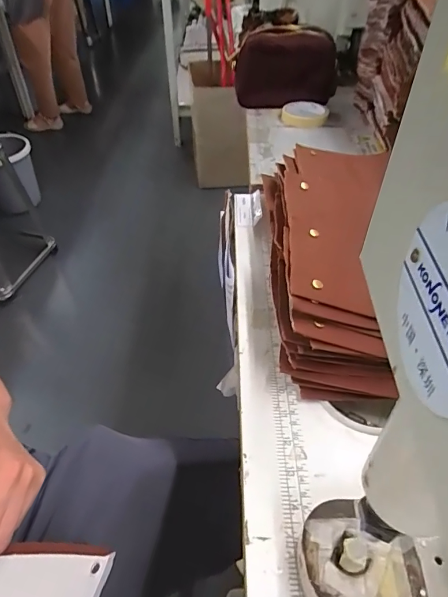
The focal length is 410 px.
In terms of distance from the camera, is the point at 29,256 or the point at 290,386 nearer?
the point at 290,386

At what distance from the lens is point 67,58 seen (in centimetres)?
200.3

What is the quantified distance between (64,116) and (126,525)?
7.332 feet

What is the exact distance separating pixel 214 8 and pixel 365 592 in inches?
72.52

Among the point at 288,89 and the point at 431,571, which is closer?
the point at 431,571

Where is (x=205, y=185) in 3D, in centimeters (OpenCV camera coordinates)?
(-8.6, -51.7, 186.3)

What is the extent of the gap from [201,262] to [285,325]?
1.771 meters

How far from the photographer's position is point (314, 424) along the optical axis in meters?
0.362

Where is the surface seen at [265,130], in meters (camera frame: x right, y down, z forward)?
(0.078, -0.314, 0.760)

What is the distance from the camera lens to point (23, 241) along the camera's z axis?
154.3 centimetres

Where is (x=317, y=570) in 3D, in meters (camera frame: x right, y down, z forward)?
(0.059, 0.173, 0.258)

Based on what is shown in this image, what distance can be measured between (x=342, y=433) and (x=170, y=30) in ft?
7.063

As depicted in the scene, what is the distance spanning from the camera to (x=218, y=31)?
1673 millimetres

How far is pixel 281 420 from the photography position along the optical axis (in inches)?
14.38

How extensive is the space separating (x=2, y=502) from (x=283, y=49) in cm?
77.7

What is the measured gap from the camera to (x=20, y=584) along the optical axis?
0.357 metres

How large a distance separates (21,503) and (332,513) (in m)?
0.230

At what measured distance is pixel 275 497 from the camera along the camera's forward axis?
1.046 ft

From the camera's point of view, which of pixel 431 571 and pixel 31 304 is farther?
pixel 31 304

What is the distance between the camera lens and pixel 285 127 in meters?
0.767

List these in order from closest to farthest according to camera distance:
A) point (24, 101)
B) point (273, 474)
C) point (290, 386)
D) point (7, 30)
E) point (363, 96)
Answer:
point (273, 474)
point (290, 386)
point (363, 96)
point (7, 30)
point (24, 101)

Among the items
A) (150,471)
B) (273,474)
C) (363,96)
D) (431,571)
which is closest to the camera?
(431,571)

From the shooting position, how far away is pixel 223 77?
1573 mm
